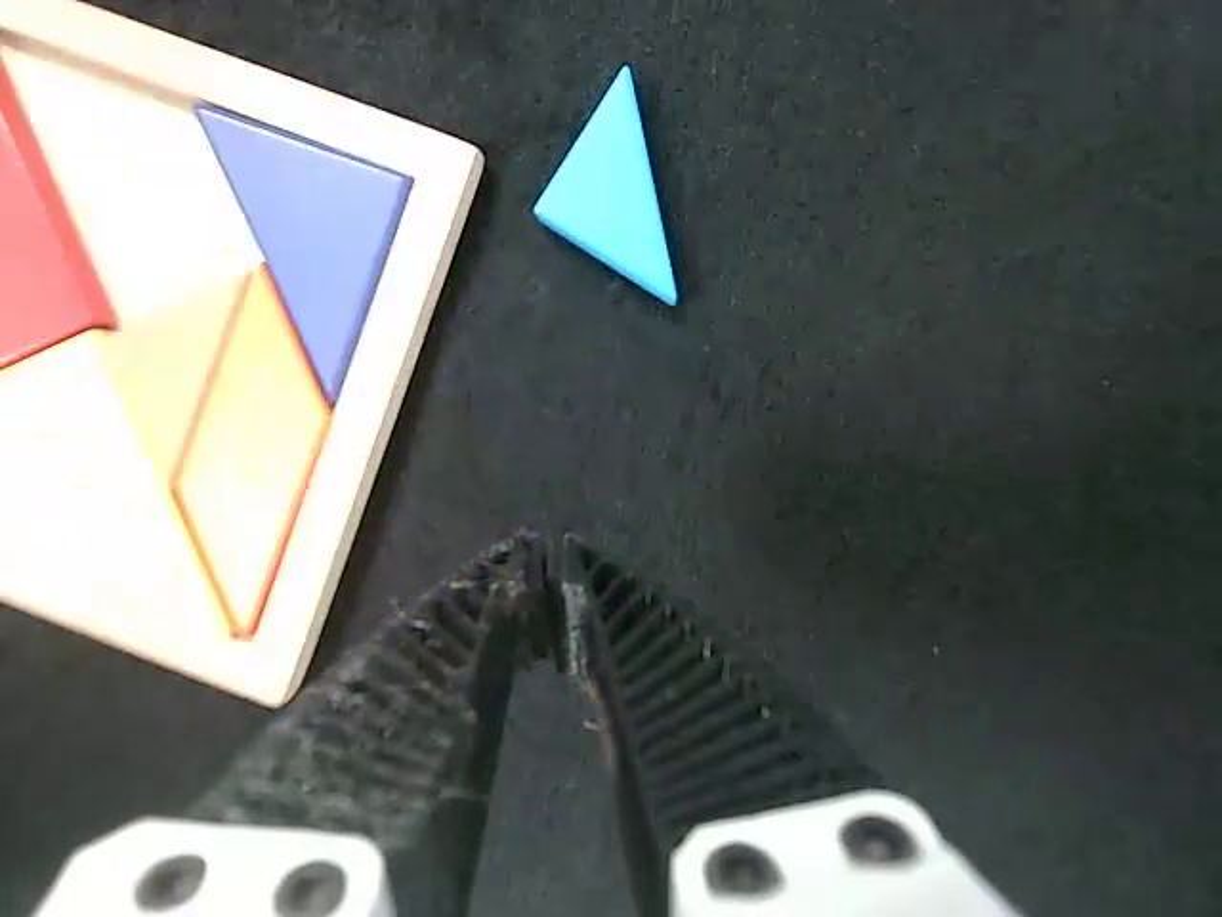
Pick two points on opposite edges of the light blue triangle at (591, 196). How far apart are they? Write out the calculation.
Actual span ~ 2.5 cm
Opposite edges: (531, 209), (655, 183)
Span in the image = sqrt((655 - 531)**2 + (209 - 183)**2) = 127 px
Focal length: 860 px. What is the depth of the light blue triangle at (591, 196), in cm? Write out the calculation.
Distance = focal length * actual span / span in the image = 860 * 2.5 / 127 = 16.9 cm
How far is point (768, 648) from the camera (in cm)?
18.3
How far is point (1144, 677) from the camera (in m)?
0.181
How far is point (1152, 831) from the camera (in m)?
0.182
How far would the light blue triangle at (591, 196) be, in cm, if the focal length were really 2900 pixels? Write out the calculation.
Distance = focal length * actual span / span in the image = 2900 * 2.5 / 127 = 57.1 cm
